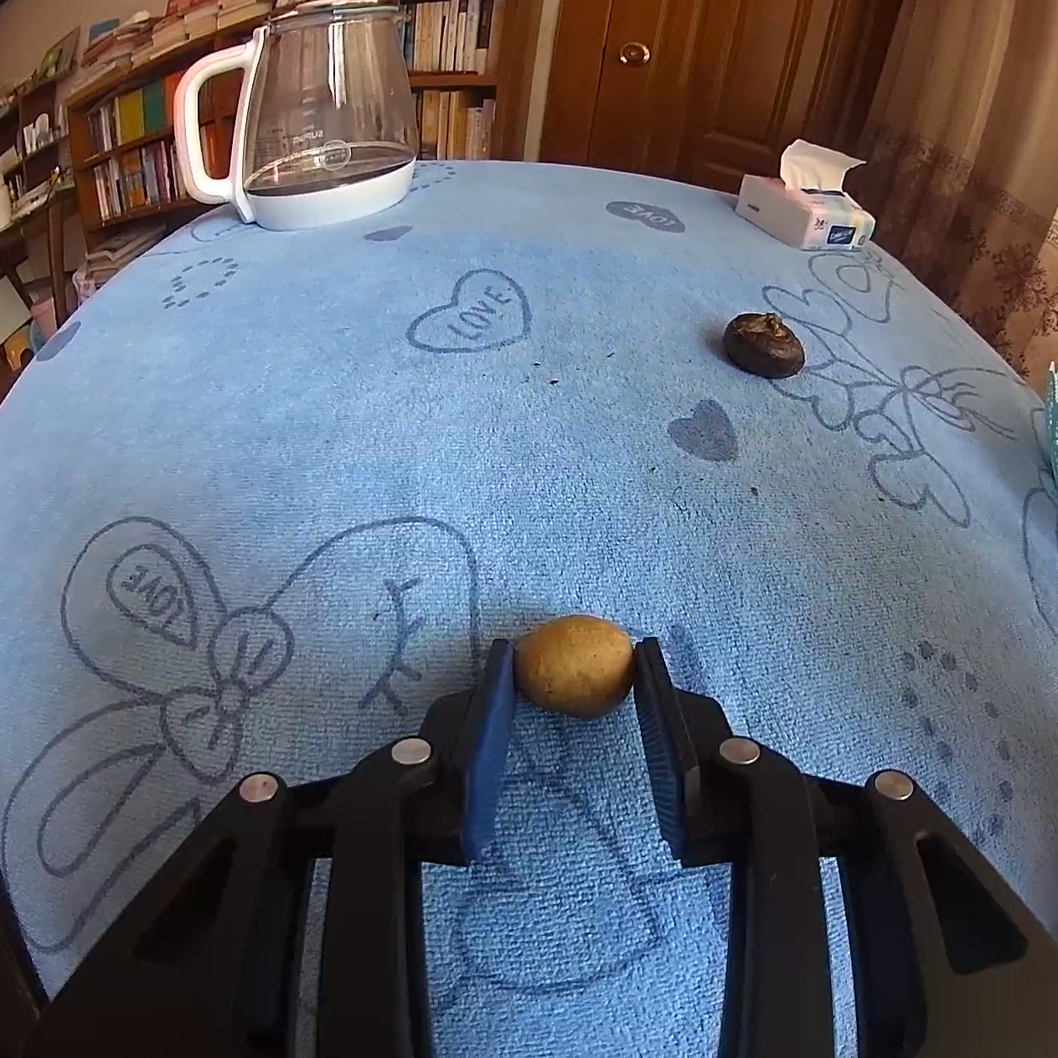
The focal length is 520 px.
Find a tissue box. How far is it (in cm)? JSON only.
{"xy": [805, 220], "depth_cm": 37.8}
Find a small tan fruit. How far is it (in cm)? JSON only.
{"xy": [572, 666], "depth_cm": 11.0}
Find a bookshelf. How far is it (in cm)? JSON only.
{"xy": [507, 84], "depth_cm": 84.8}
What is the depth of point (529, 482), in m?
0.173
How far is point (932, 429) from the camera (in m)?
0.240
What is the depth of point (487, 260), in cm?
27.7
